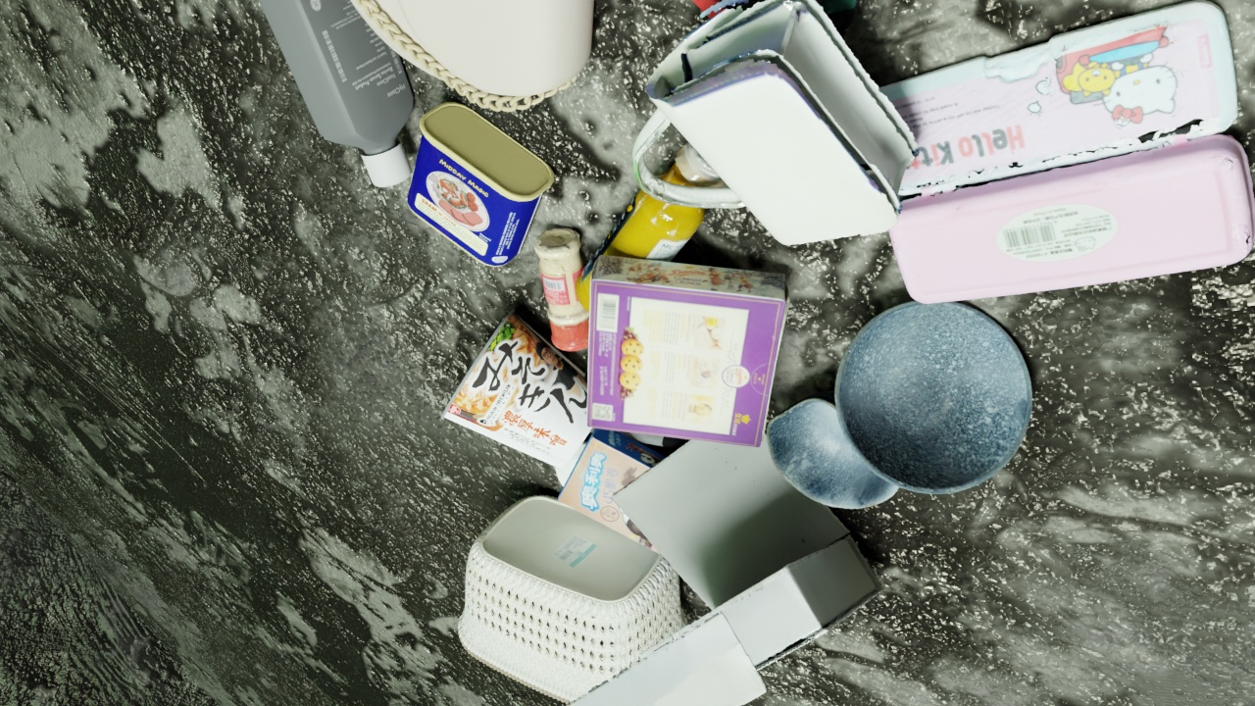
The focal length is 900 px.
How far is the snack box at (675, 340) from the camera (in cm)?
71.1
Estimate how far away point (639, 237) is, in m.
0.677
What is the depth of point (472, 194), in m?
0.742
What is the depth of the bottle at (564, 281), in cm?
79.7
